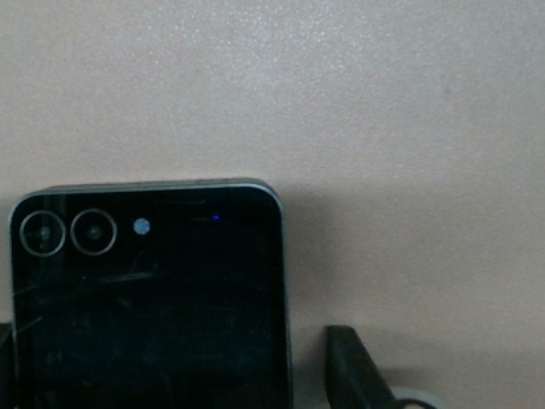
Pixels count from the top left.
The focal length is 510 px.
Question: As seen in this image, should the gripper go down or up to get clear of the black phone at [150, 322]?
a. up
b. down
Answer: b.

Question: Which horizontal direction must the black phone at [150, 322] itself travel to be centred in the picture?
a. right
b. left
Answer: a.

